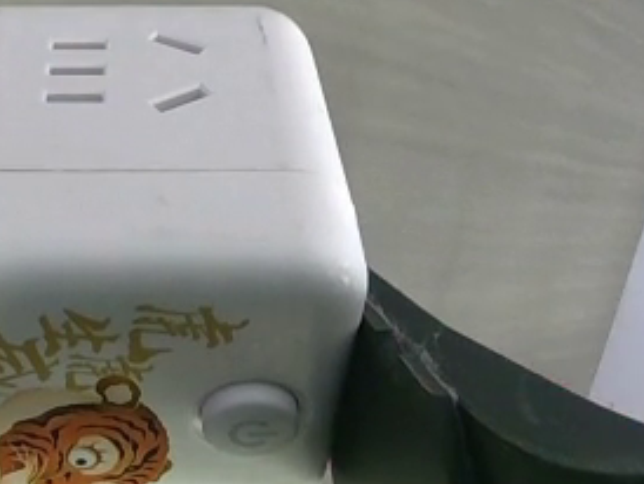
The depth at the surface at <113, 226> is 4.2 inches.
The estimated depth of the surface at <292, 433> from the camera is 4.9 inches.
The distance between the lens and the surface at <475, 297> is 22.4 inches.
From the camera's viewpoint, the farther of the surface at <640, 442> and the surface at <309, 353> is the surface at <309, 353>.
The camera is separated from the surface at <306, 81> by 5.3 inches.
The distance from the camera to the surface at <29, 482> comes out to 4.8 inches.
